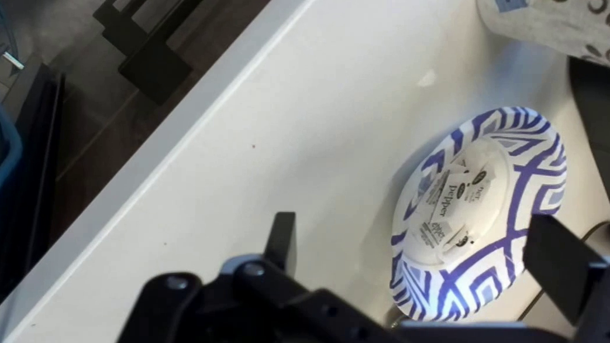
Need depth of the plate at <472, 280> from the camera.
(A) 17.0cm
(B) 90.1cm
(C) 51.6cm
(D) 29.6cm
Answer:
D
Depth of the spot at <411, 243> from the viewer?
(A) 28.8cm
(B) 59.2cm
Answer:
A
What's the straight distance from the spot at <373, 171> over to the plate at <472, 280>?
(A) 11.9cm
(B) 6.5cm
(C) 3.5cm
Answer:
A
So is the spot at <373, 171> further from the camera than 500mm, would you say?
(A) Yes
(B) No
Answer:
B
